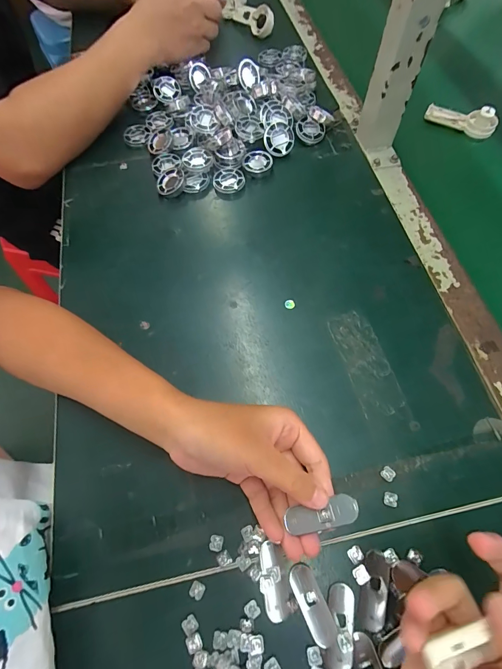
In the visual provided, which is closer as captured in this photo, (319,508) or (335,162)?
(319,508)

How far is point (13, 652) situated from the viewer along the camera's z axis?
0.197 m

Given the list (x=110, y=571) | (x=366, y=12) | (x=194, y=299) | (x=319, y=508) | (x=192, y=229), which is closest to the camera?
(x=319, y=508)

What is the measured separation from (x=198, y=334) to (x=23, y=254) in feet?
2.219

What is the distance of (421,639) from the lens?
0.550 feet

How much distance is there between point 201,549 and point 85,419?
0.492 ft

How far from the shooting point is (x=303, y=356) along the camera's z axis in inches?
12.79

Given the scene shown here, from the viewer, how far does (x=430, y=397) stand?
303 mm

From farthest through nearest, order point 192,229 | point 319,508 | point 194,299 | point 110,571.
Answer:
1. point 192,229
2. point 194,299
3. point 110,571
4. point 319,508

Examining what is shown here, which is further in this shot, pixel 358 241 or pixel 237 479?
pixel 358 241

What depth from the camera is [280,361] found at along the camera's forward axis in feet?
1.065

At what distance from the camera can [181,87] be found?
50.1 centimetres

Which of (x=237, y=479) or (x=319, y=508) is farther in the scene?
(x=237, y=479)

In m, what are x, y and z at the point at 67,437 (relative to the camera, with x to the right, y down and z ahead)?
(-0.163, 0.092, 0.295)

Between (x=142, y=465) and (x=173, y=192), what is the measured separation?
1.041ft

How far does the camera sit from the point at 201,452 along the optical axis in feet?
0.759

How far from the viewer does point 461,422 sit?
295 millimetres

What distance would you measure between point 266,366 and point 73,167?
389mm

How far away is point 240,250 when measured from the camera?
391 millimetres

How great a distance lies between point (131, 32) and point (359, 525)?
65.9 cm

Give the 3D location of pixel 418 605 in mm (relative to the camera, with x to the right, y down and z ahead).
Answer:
(87, 141, 172)

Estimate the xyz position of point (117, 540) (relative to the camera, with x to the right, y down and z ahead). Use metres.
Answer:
(-0.108, 0.166, 0.267)

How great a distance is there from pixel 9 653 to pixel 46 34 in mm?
1793
